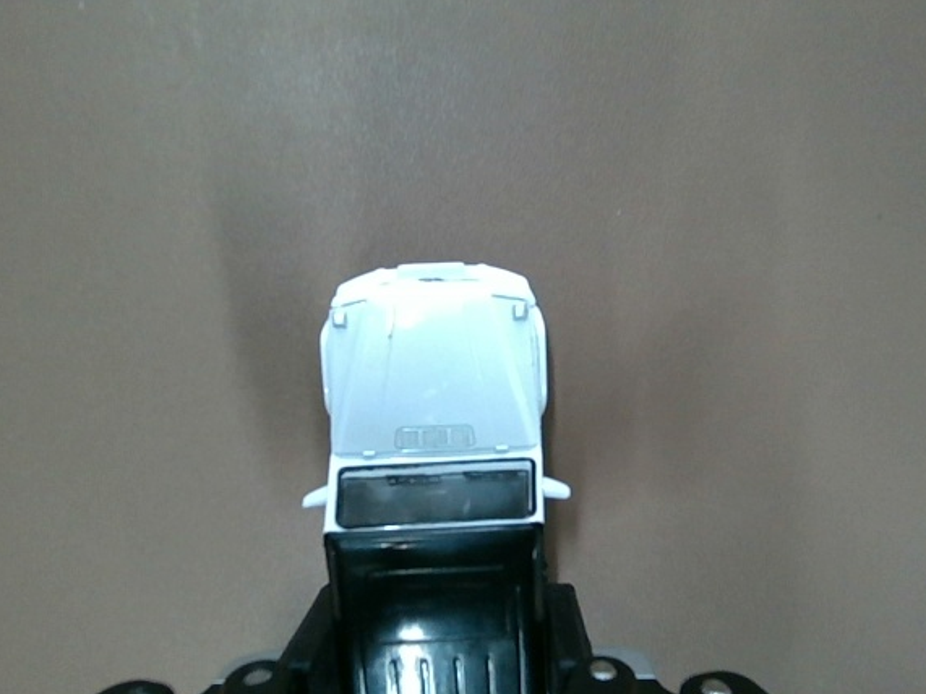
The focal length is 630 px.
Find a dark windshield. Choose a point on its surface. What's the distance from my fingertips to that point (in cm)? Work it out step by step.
Where the fingertips would meet: pixel (448, 617), depth ≈ 16.4 cm
Dark windshield: pixel (459, 490), depth ≈ 12.8 cm
Ahead = object depth - fingertip depth = 12.8 - 16.4 = -3.6 cm
Right of the fingertips ≈ 0.5 cm
Down from the fingertips ≈ -4.0 cm
Total distance = √(ahead² + right² + down²) = √((-3.6)² + 0.5² + (-4.0)²) = 5.4 cm
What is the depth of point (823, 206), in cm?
16.3
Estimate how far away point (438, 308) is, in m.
0.134
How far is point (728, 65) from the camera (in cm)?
15.6
